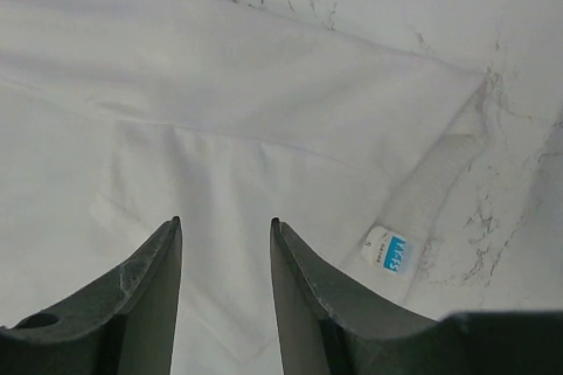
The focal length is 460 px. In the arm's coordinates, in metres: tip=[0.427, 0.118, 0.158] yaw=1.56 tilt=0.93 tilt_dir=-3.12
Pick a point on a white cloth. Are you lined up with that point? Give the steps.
White cloth: pixel (60, 101)
Spot straight below the gripper: (234, 216)
Gap right in the image ≈ -0.115 m
Gap up in the image ≈ 0.077 m
Image right, in the arm's axes = (cos(yaw), sin(yaw)) = (cos(1.56), sin(1.56)) = (0.011, 1.000)
Image up, in the arm's axes = (-sin(yaw), cos(yaw)) = (-1.000, 0.011)
Move = gap right × image right + gap up × image up = -0.115 × (0.011, 1.000) + 0.077 × (-1.000, 0.011) = (-0.078, -0.114) m
Target = tip + move = (0.427, 0.118) + (-0.078, -0.114) = (0.349, 0.004) m
Length of the move = √((-0.078)² + (-0.114)²) = 0.138 m
Lined up (within 0.02 m)? 0.138 ≥ 0.02, so no
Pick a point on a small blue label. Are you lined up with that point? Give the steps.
Small blue label: pixel (400, 250)
Spot straight below the gripper: (234, 216)
Gap right in the image ≈ 0.104 m
Gap up in the image ≈ -0.021 m
Image right, in the arm's axes = (cos(yaw), sin(yaw)) = (cos(1.56), sin(1.56)) = (0.011, 1.000)
Image up, in the arm's axes = (-sin(yaw), cos(yaw)) = (-1.000, 0.011)
Move = gap right × image right + gap up × image up = 0.104 × (0.011, 1.000) + (-0.021) × (-1.000, 0.011) = (0.022, 0.104) m
Target = tip + move = (0.427, 0.118) + (0.022, 0.104) = (0.449, 0.222) m
Length of the move = √(0.022² + 0.104²) = 0.106 m
Lined up (within 0.02 m)? 0.106 ≥ 0.02, so no
